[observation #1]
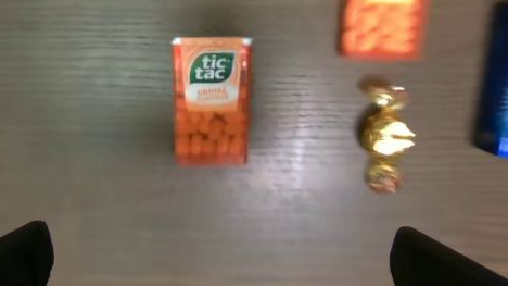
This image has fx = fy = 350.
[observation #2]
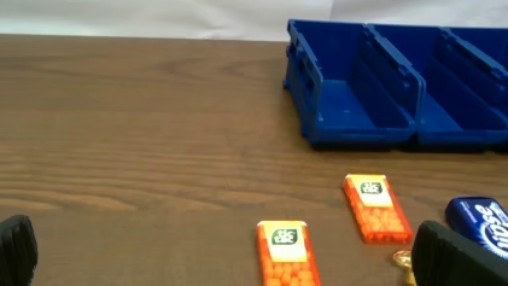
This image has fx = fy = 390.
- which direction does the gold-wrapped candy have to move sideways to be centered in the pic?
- left
